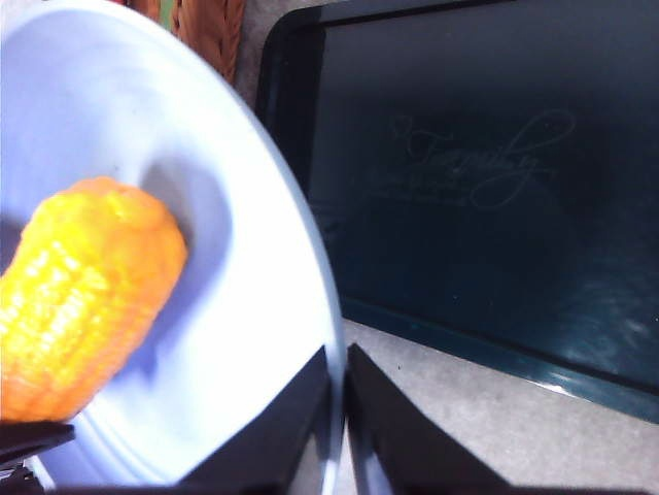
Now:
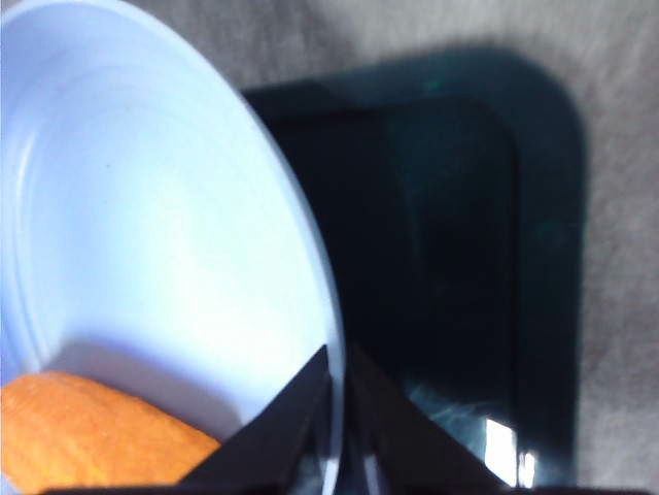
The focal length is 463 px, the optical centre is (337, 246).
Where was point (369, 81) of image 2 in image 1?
out of view
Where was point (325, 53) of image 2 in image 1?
out of view
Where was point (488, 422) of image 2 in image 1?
out of view
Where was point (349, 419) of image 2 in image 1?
on the gripper
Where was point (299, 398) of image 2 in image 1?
on the gripper
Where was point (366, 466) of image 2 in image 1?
on the gripper
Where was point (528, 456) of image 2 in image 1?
out of view
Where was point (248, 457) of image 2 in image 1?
on the gripper
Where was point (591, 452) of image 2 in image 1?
out of view
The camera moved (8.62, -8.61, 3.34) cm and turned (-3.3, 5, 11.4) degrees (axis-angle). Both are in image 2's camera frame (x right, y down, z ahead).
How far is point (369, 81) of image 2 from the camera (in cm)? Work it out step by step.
Match in image 1: out of view, so can't triangulate
Depth by eye ≈ 11.8 cm
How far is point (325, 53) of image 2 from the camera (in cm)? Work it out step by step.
Match in image 1: out of view, so can't triangulate
Depth by eye ≈ 12.8 cm
